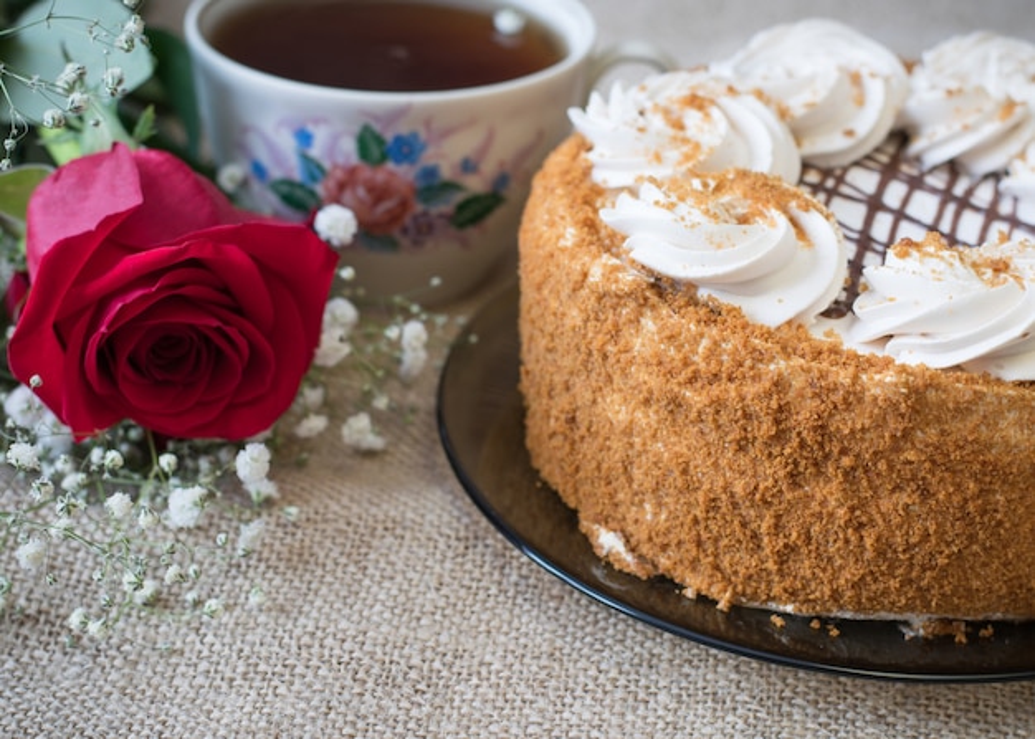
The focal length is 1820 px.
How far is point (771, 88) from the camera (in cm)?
42.2
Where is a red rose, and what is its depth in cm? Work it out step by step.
Position in the image: (164, 301)
Edges: (28, 245), (310, 361)
Size in the image = √((310 − 28)² + (361 − 245)²) = 305 px
True size ≈ 6.4 cm
Depth = focal length × true size / size in the image = 1820 × 6.4 / 305 = 38.2 cm
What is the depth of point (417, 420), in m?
0.442
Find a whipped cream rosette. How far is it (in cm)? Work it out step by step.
Position in the image: (736, 242)
Edges: (604, 209), (845, 275)
Size in the image = √((845 − 604)² + (275 − 209)²) = 250 px
True size ≈ 5.1 cm
Depth = focal length × true size / size in the image = 1820 × 5.1 / 250 = 37.1 cm
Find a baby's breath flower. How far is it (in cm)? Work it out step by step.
Position in the image: (412, 349)
Edges: (409, 381), (415, 319)
Size in the image = √((415 − 409)² + (381 − 319)²) = 62 px
True size ≈ 1.5 cm
Depth = focal length × true size / size in the image = 1820 × 1.5 / 62 = 44.0 cm
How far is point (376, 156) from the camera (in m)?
0.447
